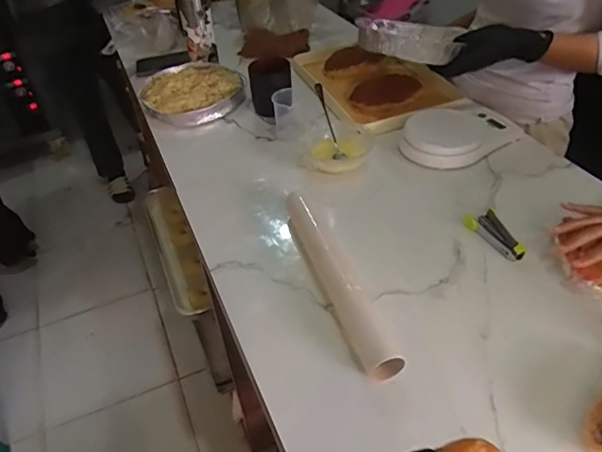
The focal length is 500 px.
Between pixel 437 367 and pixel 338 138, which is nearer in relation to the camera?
pixel 437 367

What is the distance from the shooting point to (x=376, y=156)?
82.3cm

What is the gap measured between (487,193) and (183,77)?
0.63m

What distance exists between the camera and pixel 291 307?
0.69 meters

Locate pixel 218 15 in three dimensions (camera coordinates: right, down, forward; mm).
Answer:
(-223, -567, 1330)

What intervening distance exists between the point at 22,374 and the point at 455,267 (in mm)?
1503

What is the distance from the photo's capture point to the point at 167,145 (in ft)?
3.21

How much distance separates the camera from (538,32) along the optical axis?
2.708 feet

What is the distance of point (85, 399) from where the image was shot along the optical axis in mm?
1616

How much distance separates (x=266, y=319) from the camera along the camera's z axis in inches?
26.81

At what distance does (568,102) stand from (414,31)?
31.4 cm

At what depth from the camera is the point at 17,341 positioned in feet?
5.24

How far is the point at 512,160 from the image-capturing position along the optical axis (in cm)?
82.7

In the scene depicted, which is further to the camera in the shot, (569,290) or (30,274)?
(30,274)

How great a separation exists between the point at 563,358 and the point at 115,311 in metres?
1.44

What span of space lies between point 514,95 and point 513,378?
1.858 ft

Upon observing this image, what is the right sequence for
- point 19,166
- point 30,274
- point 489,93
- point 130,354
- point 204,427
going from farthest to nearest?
point 19,166
point 30,274
point 130,354
point 204,427
point 489,93

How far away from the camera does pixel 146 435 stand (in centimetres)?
134.9

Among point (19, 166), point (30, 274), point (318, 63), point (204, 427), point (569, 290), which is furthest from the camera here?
point (19, 166)

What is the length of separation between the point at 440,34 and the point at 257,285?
2.104 ft

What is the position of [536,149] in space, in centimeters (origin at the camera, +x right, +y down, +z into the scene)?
(38.1, -12.5, 84.0)

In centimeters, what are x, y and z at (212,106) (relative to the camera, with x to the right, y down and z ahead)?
(-17.2, -23.1, 95.3)

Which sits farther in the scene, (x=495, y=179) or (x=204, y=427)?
(x=204, y=427)
